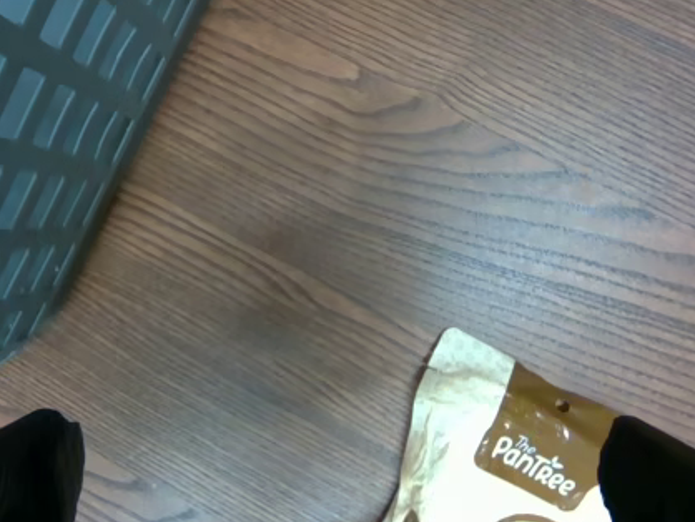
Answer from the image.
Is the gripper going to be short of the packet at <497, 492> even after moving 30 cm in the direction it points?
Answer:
no
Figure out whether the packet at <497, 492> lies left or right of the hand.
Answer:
right
